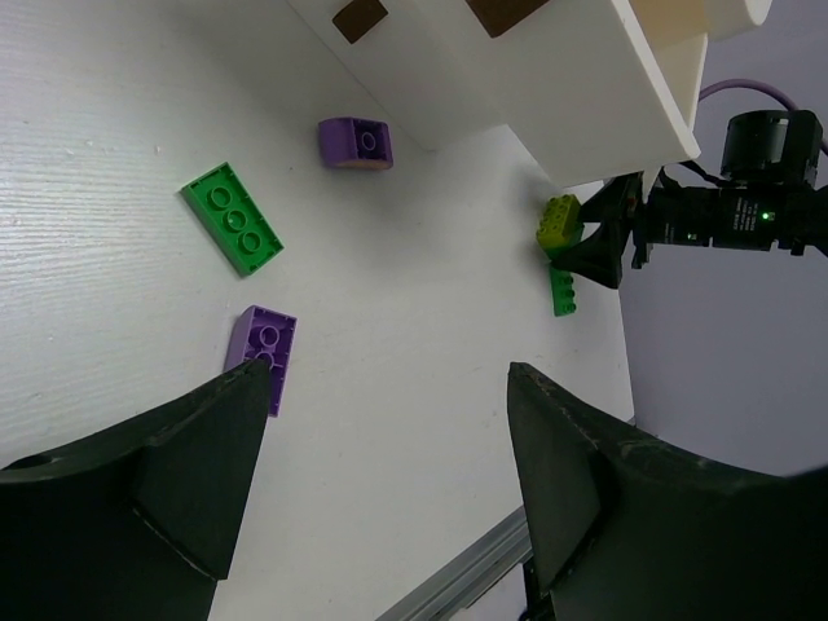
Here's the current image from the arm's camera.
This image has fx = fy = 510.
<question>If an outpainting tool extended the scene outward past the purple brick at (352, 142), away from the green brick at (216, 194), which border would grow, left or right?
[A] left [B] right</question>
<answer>B</answer>
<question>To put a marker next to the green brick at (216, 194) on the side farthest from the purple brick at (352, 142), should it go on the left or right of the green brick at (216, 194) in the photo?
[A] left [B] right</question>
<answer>A</answer>
